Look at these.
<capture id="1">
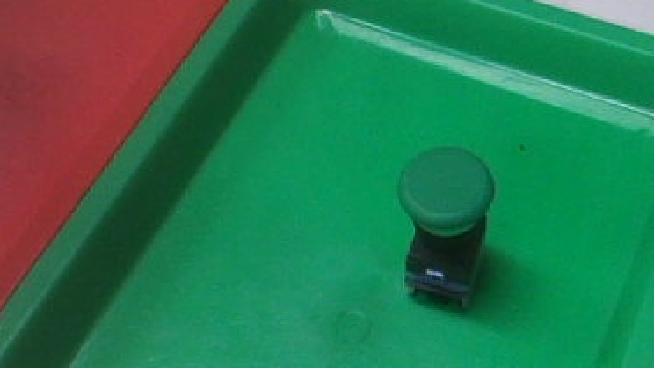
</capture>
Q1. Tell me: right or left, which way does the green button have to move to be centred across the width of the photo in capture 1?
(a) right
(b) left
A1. b

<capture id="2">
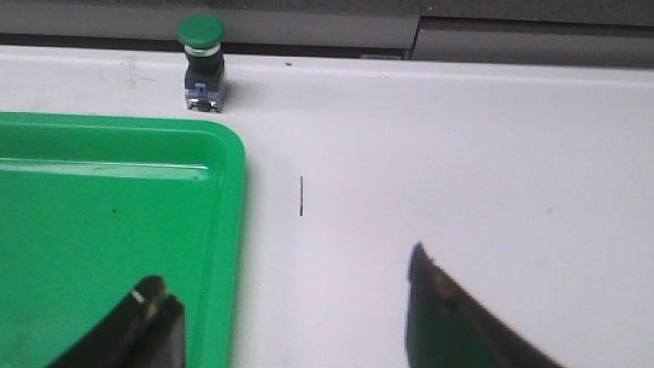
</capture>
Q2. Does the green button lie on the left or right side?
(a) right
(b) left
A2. b

